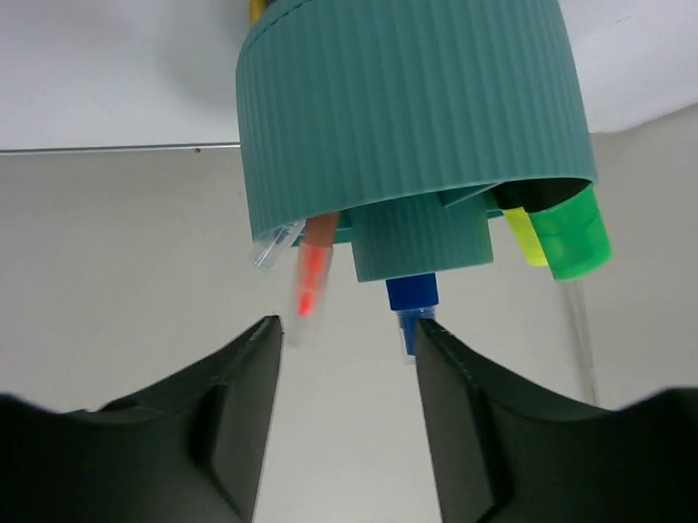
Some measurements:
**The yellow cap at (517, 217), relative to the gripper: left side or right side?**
right

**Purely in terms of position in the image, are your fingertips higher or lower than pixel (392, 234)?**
lower

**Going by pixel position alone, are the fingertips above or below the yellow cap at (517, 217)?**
below

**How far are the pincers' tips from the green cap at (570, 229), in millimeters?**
94

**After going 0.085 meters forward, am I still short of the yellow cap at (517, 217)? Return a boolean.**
false

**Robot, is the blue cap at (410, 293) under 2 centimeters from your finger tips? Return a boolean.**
false

